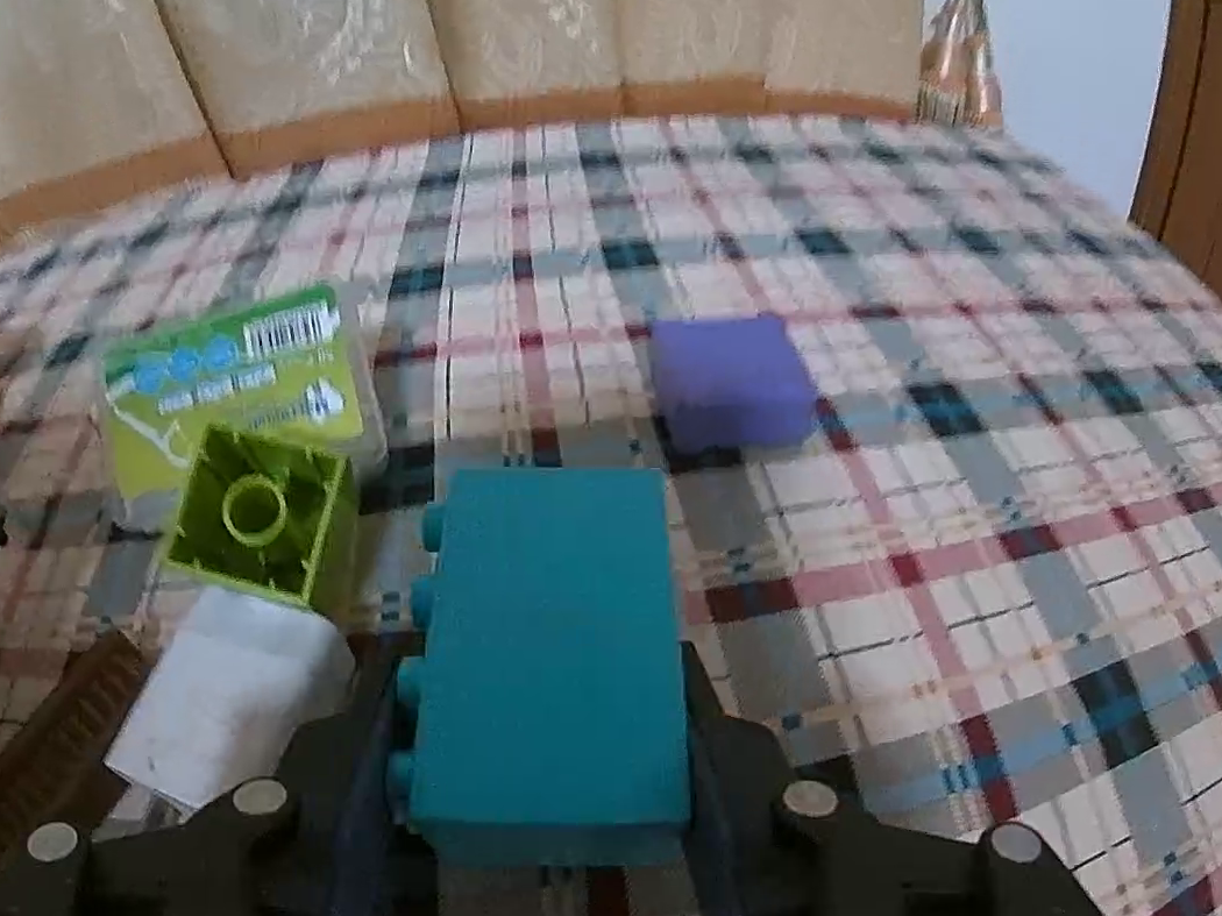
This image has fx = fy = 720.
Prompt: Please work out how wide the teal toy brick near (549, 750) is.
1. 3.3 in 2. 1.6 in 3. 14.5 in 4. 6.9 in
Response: 2

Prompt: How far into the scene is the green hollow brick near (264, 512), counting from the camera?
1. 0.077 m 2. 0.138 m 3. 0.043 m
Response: 2

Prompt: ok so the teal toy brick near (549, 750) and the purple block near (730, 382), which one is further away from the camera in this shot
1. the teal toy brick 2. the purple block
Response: 2

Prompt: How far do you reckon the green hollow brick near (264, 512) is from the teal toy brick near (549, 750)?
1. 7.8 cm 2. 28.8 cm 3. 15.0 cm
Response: 1

